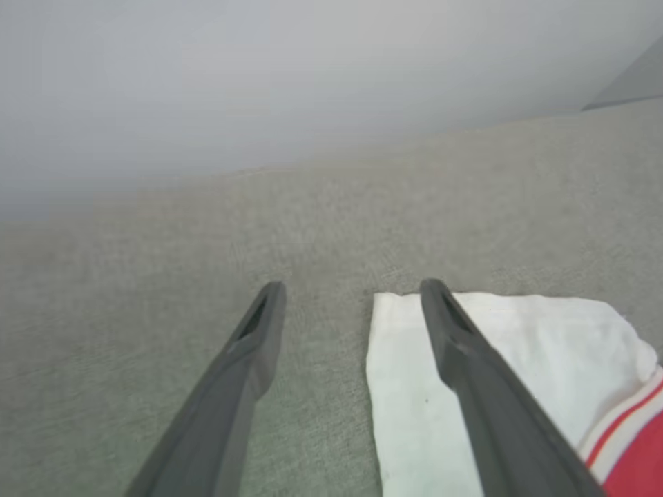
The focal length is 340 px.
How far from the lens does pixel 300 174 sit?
227mm

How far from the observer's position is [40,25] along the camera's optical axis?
8.36 inches

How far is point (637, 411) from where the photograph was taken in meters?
0.193

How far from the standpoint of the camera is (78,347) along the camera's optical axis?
17.0 centimetres

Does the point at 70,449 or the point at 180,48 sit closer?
the point at 70,449

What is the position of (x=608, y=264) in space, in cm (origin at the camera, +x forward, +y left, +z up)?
(23.8, -20.9, -1.3)

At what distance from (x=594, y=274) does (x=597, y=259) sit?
1.5 cm

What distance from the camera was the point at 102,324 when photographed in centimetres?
17.6

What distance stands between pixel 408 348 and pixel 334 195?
107mm

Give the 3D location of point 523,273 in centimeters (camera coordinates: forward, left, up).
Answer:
(22.2, -13.1, -1.7)

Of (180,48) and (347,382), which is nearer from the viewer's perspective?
(347,382)

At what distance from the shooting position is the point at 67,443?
155 mm

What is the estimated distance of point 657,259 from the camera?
0.251 m

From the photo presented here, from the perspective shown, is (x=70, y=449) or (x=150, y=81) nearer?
(x=70, y=449)

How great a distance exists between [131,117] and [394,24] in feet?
0.773

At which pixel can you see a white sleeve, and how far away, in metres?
(538, 330), 0.203 metres

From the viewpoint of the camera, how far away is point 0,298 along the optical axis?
17.4 centimetres

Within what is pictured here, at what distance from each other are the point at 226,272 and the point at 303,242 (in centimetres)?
4.7
